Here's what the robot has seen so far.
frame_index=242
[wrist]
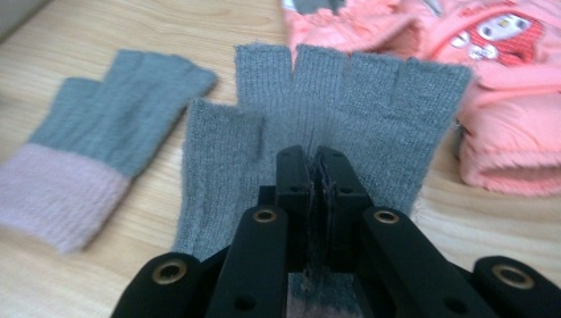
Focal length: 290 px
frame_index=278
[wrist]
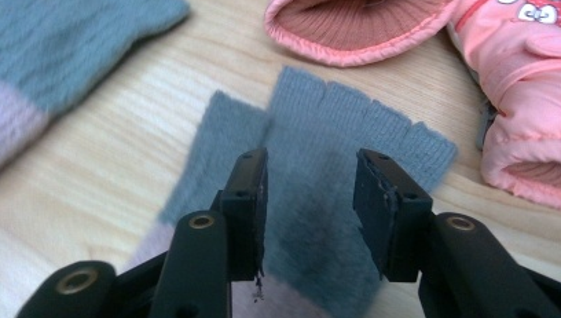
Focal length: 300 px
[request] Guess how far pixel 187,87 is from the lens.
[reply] 16.6 cm
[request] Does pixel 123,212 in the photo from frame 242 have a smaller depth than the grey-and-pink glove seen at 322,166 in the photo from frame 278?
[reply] no
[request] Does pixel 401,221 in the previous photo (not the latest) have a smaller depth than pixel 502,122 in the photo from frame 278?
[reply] yes
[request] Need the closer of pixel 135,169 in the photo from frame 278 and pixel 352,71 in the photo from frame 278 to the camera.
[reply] pixel 135,169 in the photo from frame 278
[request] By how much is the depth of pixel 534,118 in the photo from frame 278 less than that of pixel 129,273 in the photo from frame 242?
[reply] 5.1 cm
